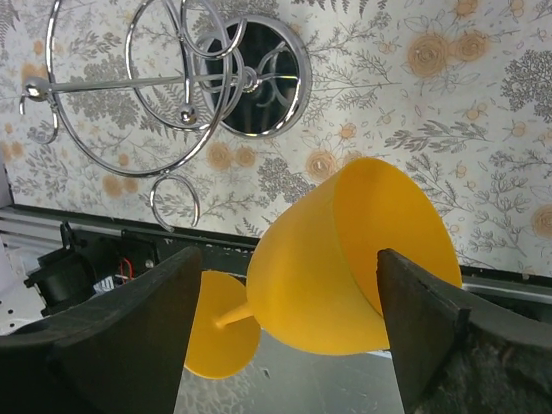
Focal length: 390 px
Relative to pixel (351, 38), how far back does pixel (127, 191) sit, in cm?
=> 20.6 centimetres.
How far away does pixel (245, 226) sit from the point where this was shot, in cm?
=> 56.4 centimetres.
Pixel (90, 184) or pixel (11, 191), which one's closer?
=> Pixel (90, 184).
